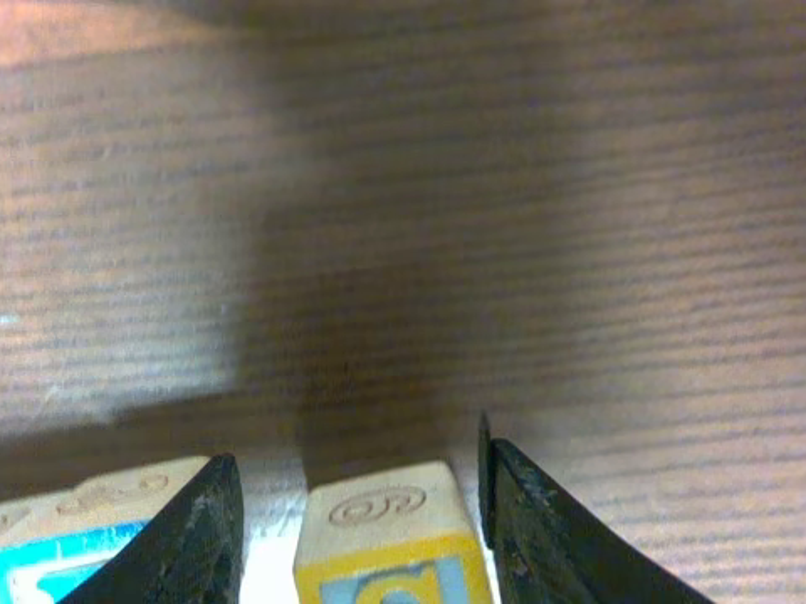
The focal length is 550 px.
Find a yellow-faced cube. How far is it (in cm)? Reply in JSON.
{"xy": [387, 546], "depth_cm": 7.9}
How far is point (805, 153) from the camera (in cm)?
11.0
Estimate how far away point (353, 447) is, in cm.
11.3
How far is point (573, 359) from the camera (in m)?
0.112
